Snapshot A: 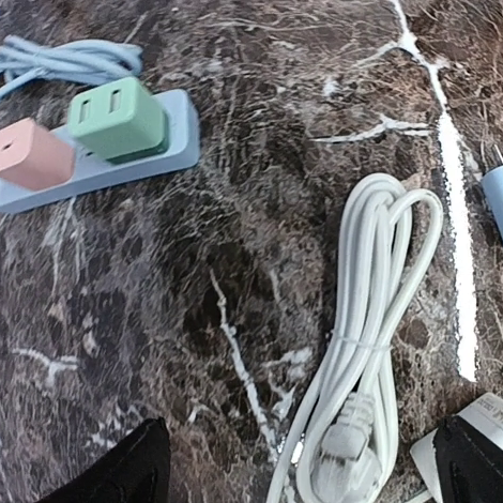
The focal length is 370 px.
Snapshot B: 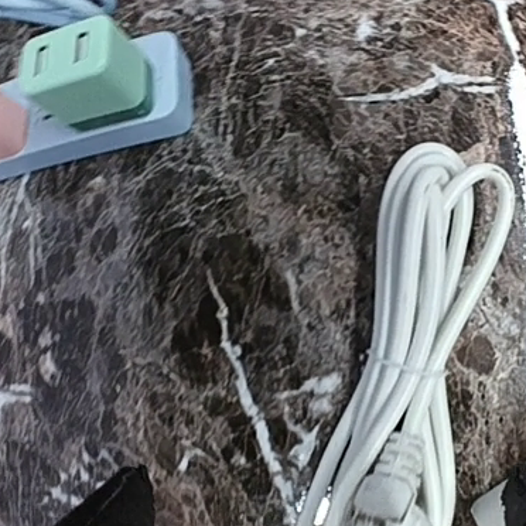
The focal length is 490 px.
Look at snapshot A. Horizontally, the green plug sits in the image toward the left.
